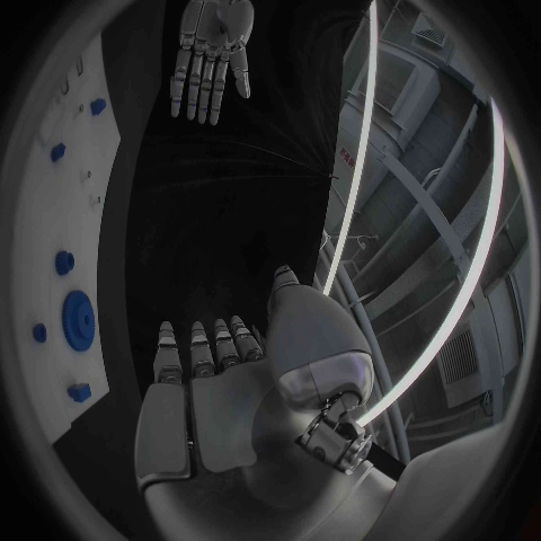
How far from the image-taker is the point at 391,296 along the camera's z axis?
174.6cm

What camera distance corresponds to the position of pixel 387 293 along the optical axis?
1.800 m
